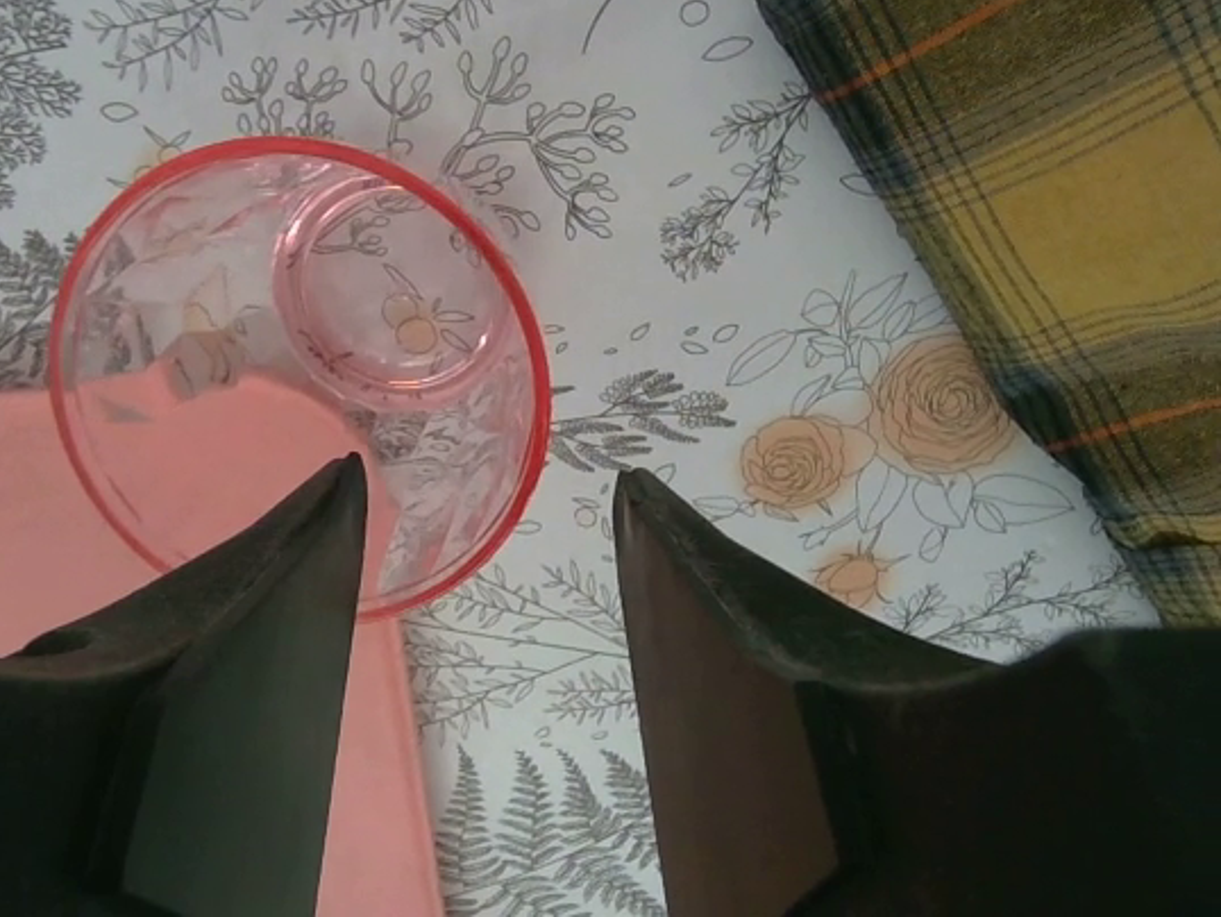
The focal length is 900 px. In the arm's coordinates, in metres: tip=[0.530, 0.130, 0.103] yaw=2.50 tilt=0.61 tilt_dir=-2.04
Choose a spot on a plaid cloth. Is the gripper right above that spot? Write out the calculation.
Plaid cloth: at (1040, 125)
Going straight down, the gripper lands at: (529, 366)
Offset right in the picture ≈ 0.101 m
Offset up in the picture ≈ 0.058 m
Picture right, in the arm's axes = (cos(yaw), sin(yaw)) = (cos(2.50), sin(2.50)) = (-0.801, 0.598)
Picture up, in the arm's axes = (-sin(yaw), cos(yaw)) = (-0.598, -0.801)
Move = offset right × picture right + offset up × picture up = 0.101 × (-0.801, 0.598) + 0.058 × (-0.598, -0.801) = (-0.116, 0.014) m
Goal = tip + move = (0.530, 0.130) + (-0.116, 0.014) = (0.414, 0.144) m
Distance to move = √((-0.116)² + 0.014²) = 0.117 m
Lined up (within 0.02 m)? 0.117 ≥ 0.02, so no
